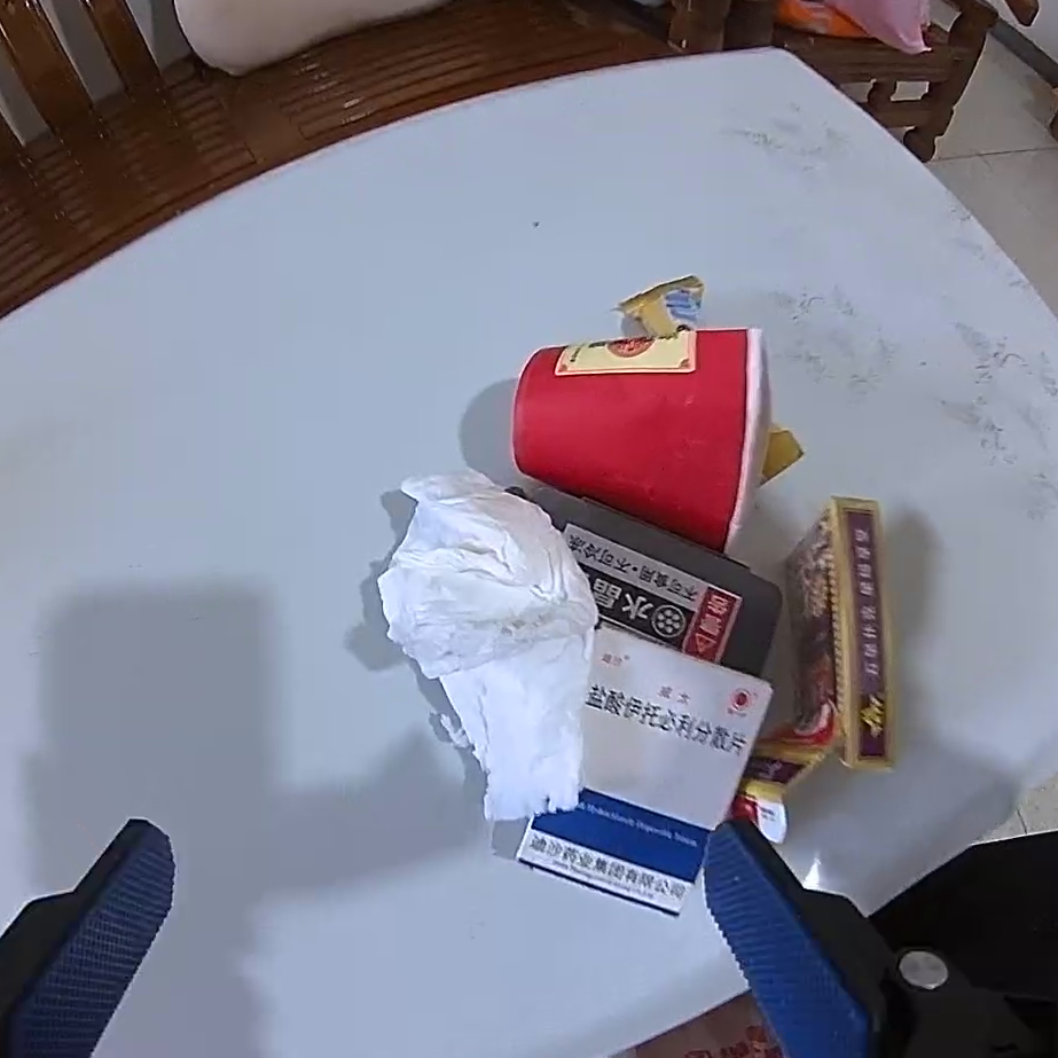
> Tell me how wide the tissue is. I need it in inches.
2.4
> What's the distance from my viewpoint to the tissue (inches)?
8.4
